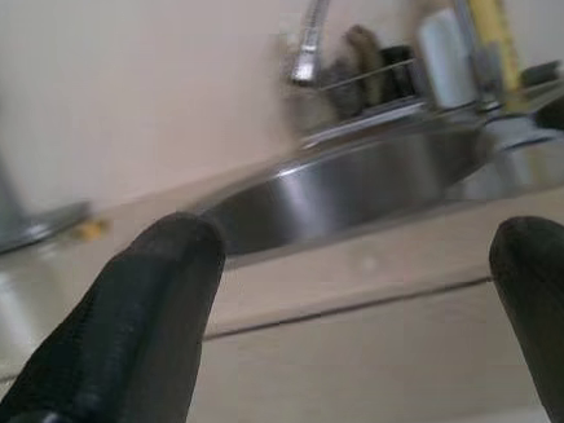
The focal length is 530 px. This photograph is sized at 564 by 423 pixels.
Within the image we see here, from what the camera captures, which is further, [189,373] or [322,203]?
[322,203]

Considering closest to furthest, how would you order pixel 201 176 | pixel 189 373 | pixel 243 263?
1. pixel 189 373
2. pixel 243 263
3. pixel 201 176

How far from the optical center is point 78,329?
6.7 cm

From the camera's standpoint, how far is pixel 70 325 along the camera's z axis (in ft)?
0.22

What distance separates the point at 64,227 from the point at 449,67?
2.089ft

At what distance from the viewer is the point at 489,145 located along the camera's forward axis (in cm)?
51.4

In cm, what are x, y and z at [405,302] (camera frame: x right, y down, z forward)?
(6.1, 4.5, 25.9)

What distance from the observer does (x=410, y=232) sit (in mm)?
314

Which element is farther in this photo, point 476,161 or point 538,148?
point 476,161

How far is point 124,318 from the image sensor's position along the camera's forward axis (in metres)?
0.07

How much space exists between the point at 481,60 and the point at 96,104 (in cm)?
62.4

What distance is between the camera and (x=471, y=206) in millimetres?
325

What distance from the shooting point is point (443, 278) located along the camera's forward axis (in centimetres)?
25.2

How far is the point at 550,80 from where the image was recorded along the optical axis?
667mm

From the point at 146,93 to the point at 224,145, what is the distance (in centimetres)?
15.4

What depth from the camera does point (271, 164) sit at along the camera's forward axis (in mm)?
797

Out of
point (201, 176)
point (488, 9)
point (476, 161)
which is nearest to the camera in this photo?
point (476, 161)

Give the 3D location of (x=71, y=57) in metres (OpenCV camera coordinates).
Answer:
(-0.348, -0.257, 0.890)

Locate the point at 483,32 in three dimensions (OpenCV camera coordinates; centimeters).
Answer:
(26.9, -23.9, 67.4)

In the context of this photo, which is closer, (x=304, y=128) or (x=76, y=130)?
(x=304, y=128)

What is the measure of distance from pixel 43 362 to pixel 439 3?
2.361ft

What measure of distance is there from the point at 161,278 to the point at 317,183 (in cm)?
66.0

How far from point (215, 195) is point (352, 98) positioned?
23.5 cm
